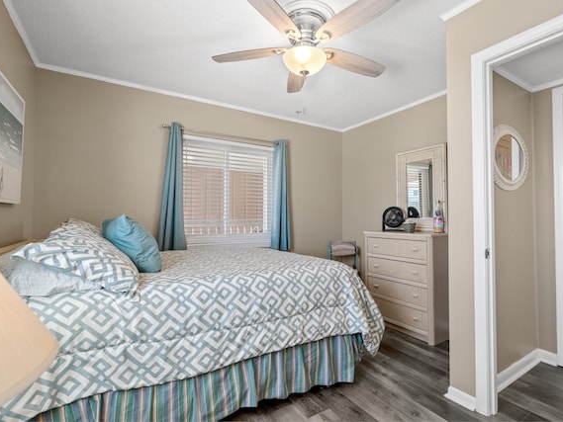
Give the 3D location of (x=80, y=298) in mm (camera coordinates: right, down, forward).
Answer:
(-905, 398, 1421)

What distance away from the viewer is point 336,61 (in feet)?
6.99

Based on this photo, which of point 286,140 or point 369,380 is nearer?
point 369,380

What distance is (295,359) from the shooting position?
6.35 feet

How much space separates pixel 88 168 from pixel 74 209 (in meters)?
0.41

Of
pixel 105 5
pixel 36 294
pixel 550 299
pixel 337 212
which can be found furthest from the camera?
pixel 337 212

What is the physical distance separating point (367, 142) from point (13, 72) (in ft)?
12.0

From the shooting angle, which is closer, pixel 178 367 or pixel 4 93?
pixel 178 367

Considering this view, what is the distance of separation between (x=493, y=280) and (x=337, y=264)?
0.96 metres

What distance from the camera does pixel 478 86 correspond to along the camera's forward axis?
178 centimetres

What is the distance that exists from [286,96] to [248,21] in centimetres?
135

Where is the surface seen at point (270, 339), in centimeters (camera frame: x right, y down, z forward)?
(-6, 76, 181)

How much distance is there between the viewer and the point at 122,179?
10.4 ft

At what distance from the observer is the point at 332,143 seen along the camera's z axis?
4578 millimetres

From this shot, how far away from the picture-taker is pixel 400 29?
2113 millimetres

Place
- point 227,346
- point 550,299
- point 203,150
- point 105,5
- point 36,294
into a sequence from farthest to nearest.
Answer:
point 203,150 > point 550,299 > point 105,5 > point 227,346 > point 36,294

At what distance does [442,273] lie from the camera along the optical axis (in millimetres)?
2926

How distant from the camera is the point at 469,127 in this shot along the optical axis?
1.83m

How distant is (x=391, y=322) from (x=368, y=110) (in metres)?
2.54

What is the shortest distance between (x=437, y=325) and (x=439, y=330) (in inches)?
2.4

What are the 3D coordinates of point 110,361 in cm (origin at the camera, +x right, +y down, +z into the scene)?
(-78, 69, 144)

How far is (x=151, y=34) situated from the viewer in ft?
7.54

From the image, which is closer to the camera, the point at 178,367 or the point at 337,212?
the point at 178,367
